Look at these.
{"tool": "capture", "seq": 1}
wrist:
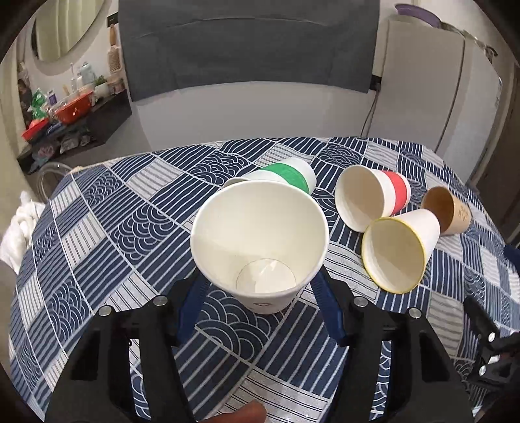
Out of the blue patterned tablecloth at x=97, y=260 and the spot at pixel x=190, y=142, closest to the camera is the blue patterned tablecloth at x=97, y=260.
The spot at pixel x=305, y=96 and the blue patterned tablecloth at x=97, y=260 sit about 37.4 inches from each other.
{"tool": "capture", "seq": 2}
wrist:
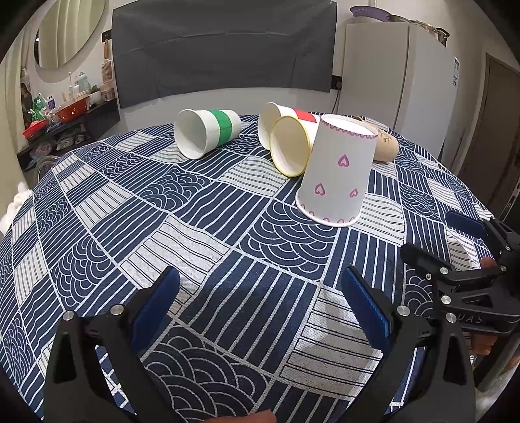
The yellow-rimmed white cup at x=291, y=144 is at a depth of 9.2 inches.
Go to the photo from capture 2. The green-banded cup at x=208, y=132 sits 9.4 inches from the camera.
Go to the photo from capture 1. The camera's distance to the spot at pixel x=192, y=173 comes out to 11.0 inches.
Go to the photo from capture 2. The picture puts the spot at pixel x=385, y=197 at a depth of 8.6 inches.
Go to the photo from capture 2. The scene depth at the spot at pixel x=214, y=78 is 31.2 inches.
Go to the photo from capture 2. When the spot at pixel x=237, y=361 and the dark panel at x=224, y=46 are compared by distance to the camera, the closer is the spot at pixel x=237, y=361.
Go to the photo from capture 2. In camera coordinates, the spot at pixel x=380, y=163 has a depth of 11.7 inches.
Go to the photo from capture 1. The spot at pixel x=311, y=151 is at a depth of 12.9 inches.
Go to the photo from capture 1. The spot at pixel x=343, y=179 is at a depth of 8.5 inches.
